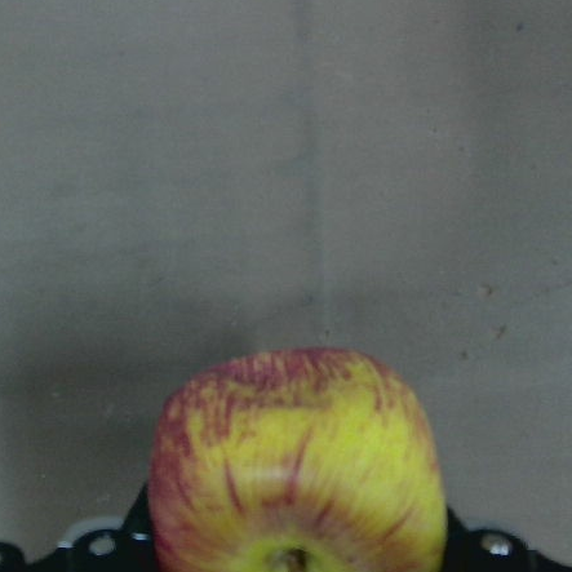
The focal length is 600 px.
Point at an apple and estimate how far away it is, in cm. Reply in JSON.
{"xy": [296, 479], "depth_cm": 10.5}
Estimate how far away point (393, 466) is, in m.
0.11
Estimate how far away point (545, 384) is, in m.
0.17
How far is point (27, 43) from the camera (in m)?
0.16
